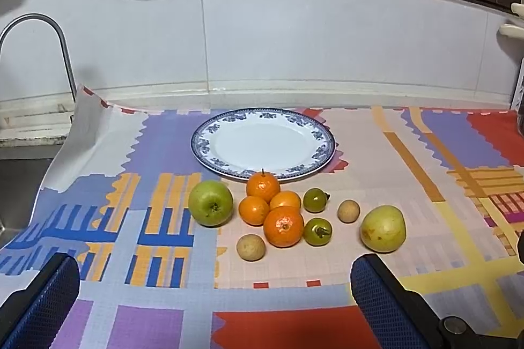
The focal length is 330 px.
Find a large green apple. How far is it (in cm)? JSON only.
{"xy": [211, 200], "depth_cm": 34.4}
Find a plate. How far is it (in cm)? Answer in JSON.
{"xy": [288, 145], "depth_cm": 49.9}
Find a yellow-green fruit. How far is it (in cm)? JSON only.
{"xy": [384, 227], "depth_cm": 28.9}
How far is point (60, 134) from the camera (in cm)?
60.4
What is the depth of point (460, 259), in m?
0.277
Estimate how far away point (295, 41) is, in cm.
54.1
